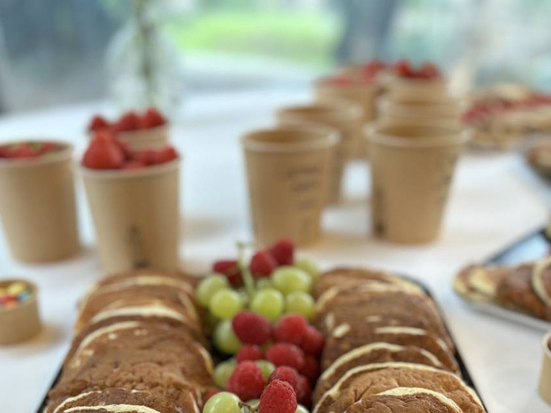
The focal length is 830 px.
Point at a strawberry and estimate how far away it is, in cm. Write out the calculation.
Location: (103, 152)
Edges: (83, 158), (120, 148)
Apparent size = sqrt((120 - 83)^2 + (158 - 148)^2) = 38 px
Actual size: about 3.3 cm
Distance = focal length * actual size / apparent size = 830 * 3.3 / 38 = 72.1 cm
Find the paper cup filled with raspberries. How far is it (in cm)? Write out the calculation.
Location: (132, 203)
Edges: (110, 132), (148, 265)
Apparent size = sqrt((148 - 110)^2 + (265 - 132)^2) = 138 px
Actual size: about 11.8 cm
Distance = focal length * actual size / apparent size = 830 * 11.8 / 138 = 71.0 cm
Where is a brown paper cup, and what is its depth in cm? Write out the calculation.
Location: (33, 204)
Edges: (13, 159), (59, 258)
Apparent size = sqrt((59 - 13)^2 + (258 - 159)^2) = 109 px
Actual size: about 9.9 cm
Distance = focal length * actual size / apparent size = 830 * 9.9 / 109 = 75.4 cm
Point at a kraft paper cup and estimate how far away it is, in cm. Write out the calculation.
Location: (411, 178)
Edges: (401, 242), (419, 125)
Apparent size = sqrt((419 - 401)^2 + (242 - 125)^2) = 118 px
Actual size: about 10.8 cm
Distance = focal length * actual size / apparent size = 830 * 10.8 / 118 = 76.0 cm
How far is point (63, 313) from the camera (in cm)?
68.5
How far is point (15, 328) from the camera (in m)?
0.644
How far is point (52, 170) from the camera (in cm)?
73.8
